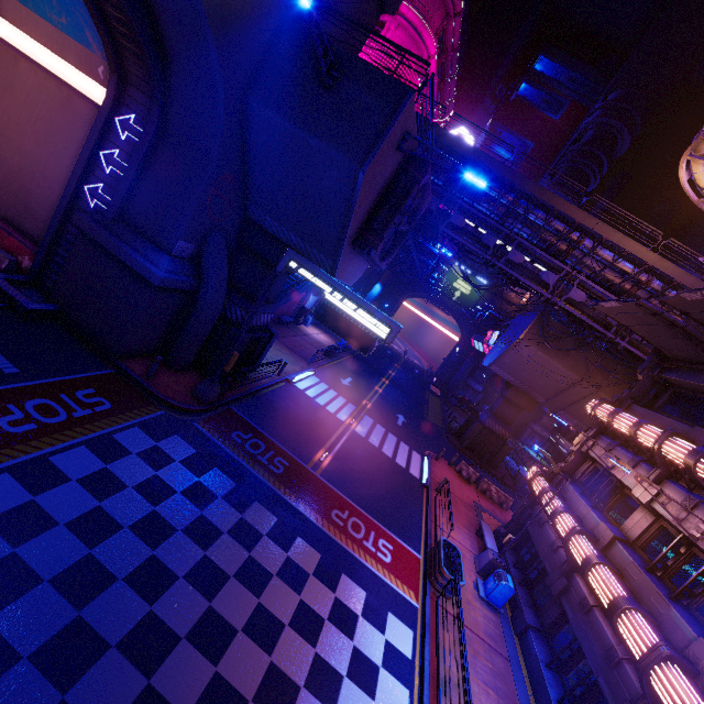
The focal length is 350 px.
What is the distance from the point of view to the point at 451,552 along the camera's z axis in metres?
14.1

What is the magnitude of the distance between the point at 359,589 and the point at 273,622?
3.45 meters

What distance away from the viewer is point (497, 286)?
26688mm

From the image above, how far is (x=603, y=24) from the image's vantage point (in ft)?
206

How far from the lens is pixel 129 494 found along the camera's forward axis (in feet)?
30.8

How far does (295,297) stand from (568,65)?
6931cm

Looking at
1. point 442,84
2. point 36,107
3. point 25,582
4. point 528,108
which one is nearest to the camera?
point 25,582

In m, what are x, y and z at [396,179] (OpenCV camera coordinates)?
(1.71, -6.62, 13.54)

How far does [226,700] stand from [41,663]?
3.30 meters

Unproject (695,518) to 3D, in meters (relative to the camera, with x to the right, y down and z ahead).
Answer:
(10.19, 4.94, 10.43)

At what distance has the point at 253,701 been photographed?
23.3ft

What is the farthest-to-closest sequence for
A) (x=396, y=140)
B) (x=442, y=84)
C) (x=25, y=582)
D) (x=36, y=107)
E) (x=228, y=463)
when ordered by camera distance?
(x=442, y=84) → (x=36, y=107) → (x=228, y=463) → (x=396, y=140) → (x=25, y=582)

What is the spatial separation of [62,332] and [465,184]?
25.9 meters

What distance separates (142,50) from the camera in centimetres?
1106

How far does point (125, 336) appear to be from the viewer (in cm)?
1355

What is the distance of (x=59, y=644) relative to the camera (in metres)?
6.17

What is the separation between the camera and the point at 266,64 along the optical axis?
11.6 metres

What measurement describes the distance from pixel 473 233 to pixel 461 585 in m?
22.7

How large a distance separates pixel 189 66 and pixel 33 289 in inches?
423

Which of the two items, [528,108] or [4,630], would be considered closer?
[4,630]

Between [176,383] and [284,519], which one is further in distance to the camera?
[176,383]

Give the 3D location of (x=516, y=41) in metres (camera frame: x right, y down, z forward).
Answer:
(27.53, -52.03, 58.94)

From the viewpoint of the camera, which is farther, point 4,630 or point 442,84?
point 442,84
